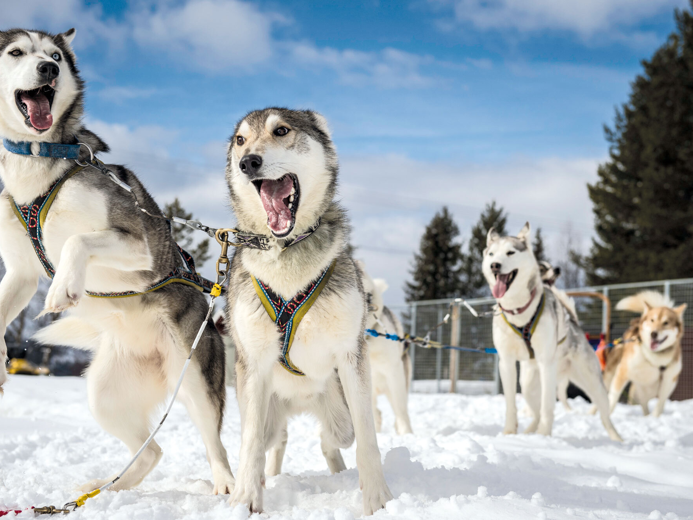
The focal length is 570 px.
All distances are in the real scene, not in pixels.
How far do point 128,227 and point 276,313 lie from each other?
104 cm

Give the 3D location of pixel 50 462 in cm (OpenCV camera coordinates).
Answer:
(-203, 139, 393)

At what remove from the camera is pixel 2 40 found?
2892mm

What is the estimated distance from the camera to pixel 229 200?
291cm

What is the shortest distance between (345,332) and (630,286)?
10860mm

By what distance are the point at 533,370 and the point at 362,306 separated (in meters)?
4.39

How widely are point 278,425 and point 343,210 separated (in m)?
1.14

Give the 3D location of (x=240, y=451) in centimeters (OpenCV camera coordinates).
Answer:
(-46, 83, 248)

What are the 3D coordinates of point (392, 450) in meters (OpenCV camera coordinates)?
(0.25, 1.03, 3.11)

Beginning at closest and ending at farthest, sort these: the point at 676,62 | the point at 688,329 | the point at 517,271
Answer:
the point at 517,271 < the point at 688,329 < the point at 676,62

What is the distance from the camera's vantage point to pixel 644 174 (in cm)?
2346

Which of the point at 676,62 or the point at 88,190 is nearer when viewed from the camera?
the point at 88,190

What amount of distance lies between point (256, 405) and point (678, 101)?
25691mm

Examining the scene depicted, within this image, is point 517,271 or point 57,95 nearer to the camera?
point 57,95

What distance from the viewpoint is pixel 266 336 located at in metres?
2.55

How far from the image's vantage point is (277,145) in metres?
2.61

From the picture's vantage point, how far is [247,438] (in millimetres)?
2479

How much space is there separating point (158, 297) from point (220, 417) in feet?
2.44

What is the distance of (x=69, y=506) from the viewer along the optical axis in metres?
2.37

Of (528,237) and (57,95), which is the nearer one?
(57,95)

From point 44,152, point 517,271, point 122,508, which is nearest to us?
point 122,508

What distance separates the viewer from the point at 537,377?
256 inches

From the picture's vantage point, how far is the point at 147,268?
120 inches
